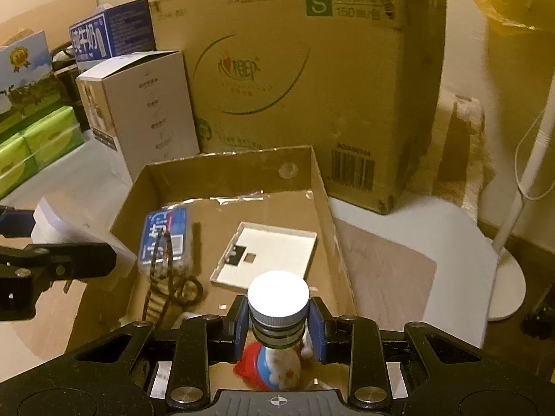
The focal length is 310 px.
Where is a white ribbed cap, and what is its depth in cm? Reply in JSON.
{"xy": [277, 295], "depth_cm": 13.3}
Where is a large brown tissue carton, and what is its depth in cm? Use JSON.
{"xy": [315, 42], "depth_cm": 27.6}
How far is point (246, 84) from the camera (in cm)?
36.5
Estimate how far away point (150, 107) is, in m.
0.397
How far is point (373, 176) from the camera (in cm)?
33.9
